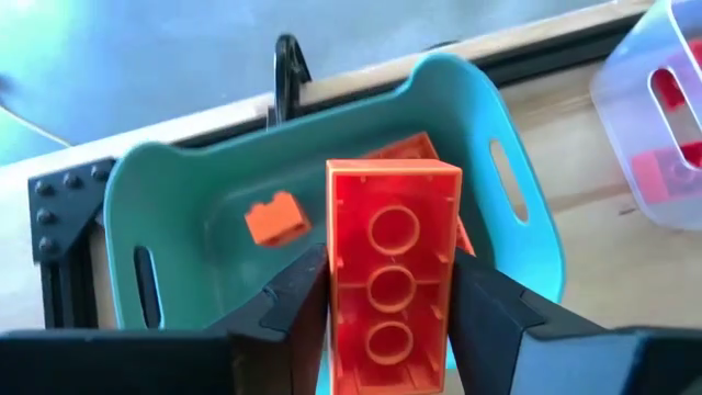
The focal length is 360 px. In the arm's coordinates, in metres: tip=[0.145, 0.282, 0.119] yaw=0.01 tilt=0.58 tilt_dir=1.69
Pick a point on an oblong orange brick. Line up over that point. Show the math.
Oblong orange brick: at (391, 273)
Where the gripper would land: (386, 262)
Gap right in the picture: about 0.001 m
Gap up in the picture: about -0.004 m
Picture right, in the arm's axes = (cos(yaw), sin(yaw)) = (cos(0.01), sin(0.01)) = (1.000, 0.010)
Picture up, in the arm's axes = (-sin(yaw), cos(yaw)) = (-0.010, 1.000)
Move = gap right * picture right + gap up * picture up = 0.001 * (1.000, 0.010) + (-0.004) * (-0.010, 1.000) = (0.001, -0.004) m
Target = tip + move = (0.145, 0.282) + (0.001, -0.004) = (0.146, 0.278) m
Length of the move = sqrt(0.001^2 + (-0.004)^2) = 0.004 m
Lined up already (within 0.02 m)? 0.004 < 0.02, so yes
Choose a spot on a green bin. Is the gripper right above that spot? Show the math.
Green bin: at (176, 209)
Where the gripper would land: (386, 262)
Gap right in the picture: about -0.135 m
Gap up in the picture: about 0.041 m
Picture right, in the arm's axes = (cos(yaw), sin(yaw)) = (cos(0.01), sin(0.01)) = (1.000, 0.010)
Picture up, in the arm's axes = (-sin(yaw), cos(yaw)) = (-0.010, 1.000)
Move = gap right * picture right + gap up * picture up = -0.135 * (1.000, 0.010) + 0.041 * (-0.010, 1.000) = (-0.135, 0.040) m
Target = tip + move = (0.145, 0.282) + (-0.135, 0.040) = (0.010, 0.322) m
Length of the move = sqrt((-0.135)^2 + 0.040^2) = 0.141 m
Lined up (within 0.02 m)? 0.141 >= 0.02, so no
